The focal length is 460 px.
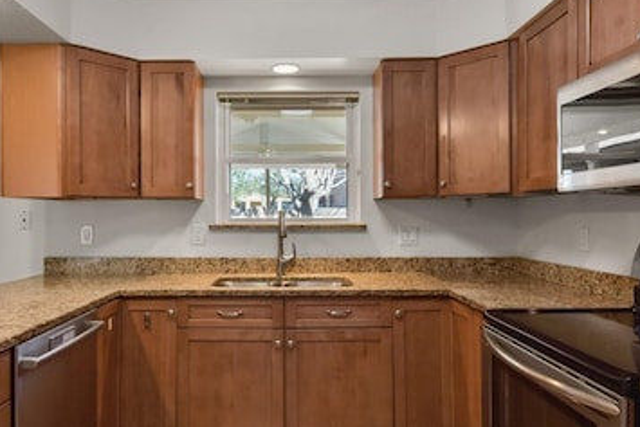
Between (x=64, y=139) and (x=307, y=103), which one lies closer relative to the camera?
(x=64, y=139)

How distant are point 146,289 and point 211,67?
1.36m

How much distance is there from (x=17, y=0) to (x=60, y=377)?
5.18 feet

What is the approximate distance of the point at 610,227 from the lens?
6.90 feet

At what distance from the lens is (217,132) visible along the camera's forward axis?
9.58ft

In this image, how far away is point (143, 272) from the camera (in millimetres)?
2807

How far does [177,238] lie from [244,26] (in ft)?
4.41

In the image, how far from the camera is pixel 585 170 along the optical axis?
1645mm

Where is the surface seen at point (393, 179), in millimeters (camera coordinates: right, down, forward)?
(406, -194, 2655)

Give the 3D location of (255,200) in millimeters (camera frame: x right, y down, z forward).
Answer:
(-436, -83, 2997)

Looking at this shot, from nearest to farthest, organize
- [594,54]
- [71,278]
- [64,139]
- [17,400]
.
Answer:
[17,400], [594,54], [64,139], [71,278]

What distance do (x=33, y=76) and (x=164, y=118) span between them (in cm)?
69

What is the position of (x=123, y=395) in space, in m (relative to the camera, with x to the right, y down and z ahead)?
(-1.00, 0.92, 2.26)

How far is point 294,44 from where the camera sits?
2.63 m

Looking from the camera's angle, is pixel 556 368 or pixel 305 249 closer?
pixel 556 368

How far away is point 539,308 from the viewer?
5.88 feet

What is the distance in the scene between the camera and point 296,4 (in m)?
2.65

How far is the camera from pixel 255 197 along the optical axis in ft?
9.84

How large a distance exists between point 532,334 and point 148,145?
2124mm

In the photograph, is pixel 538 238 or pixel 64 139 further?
pixel 538 238

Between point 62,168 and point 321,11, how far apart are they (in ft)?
5.45

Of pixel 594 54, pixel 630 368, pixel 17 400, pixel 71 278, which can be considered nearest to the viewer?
pixel 630 368

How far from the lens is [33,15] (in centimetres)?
201
